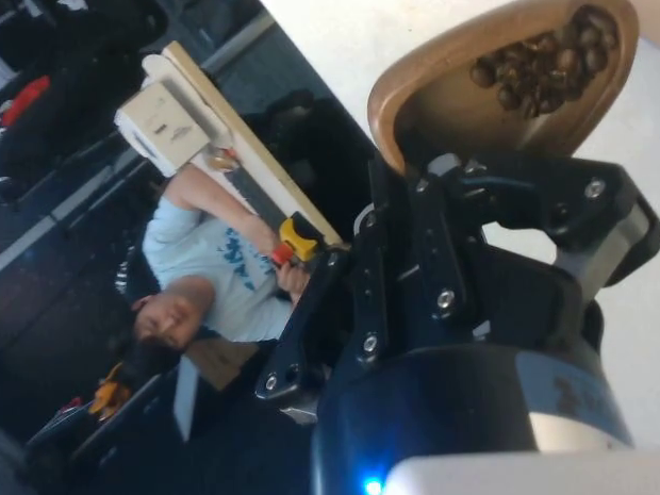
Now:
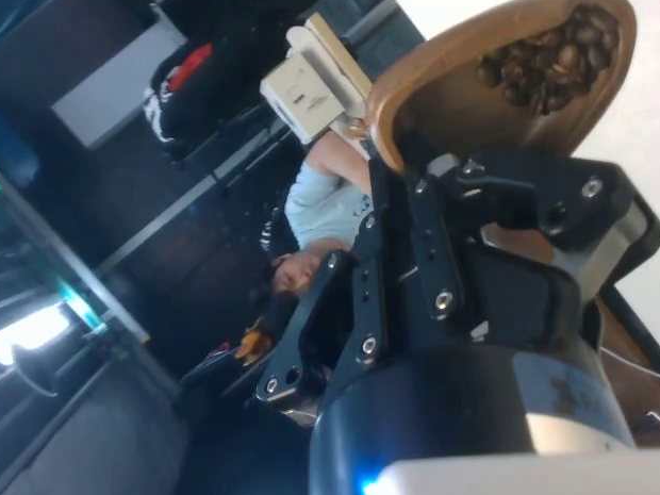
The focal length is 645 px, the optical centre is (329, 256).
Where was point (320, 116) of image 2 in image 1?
[185, 147]
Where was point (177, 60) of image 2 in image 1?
[9, 93]
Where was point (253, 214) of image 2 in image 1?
[100, 256]
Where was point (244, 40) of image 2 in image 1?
[85, 73]
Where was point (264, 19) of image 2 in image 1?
[107, 51]
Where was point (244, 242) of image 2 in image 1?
[89, 287]
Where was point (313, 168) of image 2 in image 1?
[173, 203]
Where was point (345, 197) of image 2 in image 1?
[208, 232]
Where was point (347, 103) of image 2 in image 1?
[212, 134]
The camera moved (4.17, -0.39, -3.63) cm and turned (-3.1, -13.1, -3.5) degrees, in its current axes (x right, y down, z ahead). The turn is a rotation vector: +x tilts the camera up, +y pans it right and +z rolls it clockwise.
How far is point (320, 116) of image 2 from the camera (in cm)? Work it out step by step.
In image 1: (185, 147)
Lens distortion: small
Without the rotation = (185, 147) rotated by (3.1, 13.1, 3.5) degrees = (342, 110)
Shift in x = 342 - 320 = 22 px
Pixels from centre = 342 - 329 = 13 px
Depth = (focal length * move right - pixels from centre * move ahead) / shift = (645 * 4.17 - 13 * (-3.63)) / 22 = (2689.65 - (-47.19)) / 22 = 2736.84 / 22 = 124.4 cm
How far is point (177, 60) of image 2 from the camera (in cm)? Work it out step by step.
In image 1: (9, 93)
Lens distortion: small
Without the rotation = (9, 93) rotated by (3.1, 13.1, 3.5) degrees = (184, 56)
Shift in x = 184 - 177 = 7 px, too small to triangulate
Estimated depth: about 261.5 cm
